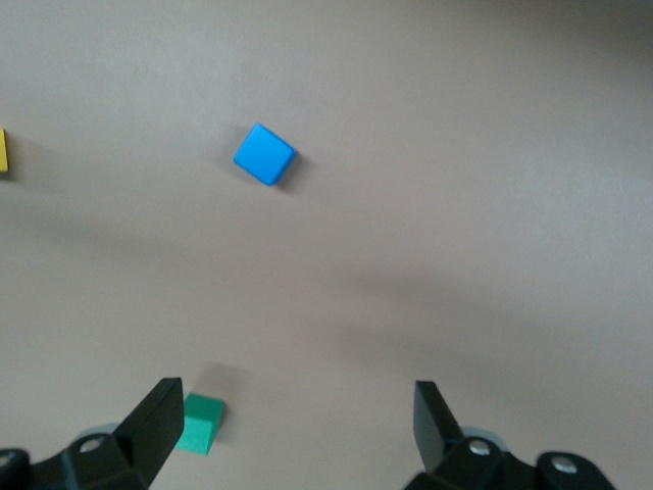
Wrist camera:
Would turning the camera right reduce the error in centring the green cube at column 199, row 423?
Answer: No
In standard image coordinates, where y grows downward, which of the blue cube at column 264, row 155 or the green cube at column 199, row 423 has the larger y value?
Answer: The green cube
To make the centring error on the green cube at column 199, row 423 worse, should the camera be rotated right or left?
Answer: Right
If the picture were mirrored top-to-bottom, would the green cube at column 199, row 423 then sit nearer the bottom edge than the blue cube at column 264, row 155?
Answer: No
